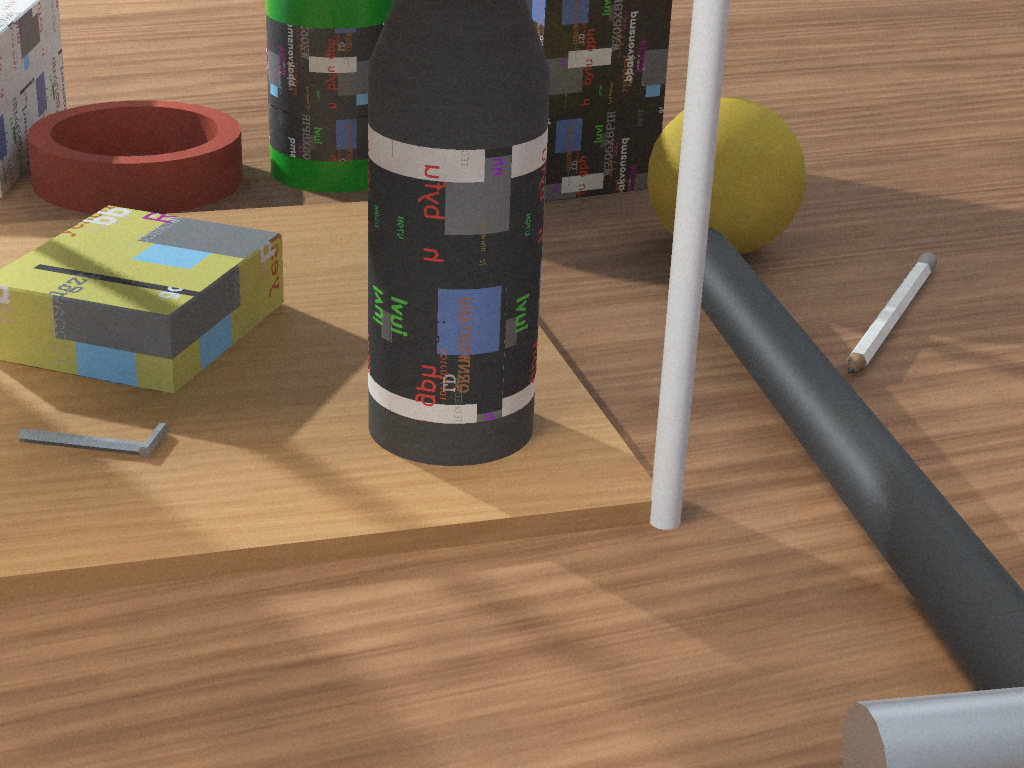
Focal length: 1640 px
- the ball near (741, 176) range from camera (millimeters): 664
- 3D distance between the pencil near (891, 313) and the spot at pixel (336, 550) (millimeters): 267
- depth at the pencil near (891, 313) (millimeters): 637
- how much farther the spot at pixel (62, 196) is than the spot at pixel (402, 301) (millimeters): 232
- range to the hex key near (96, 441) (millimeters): 513
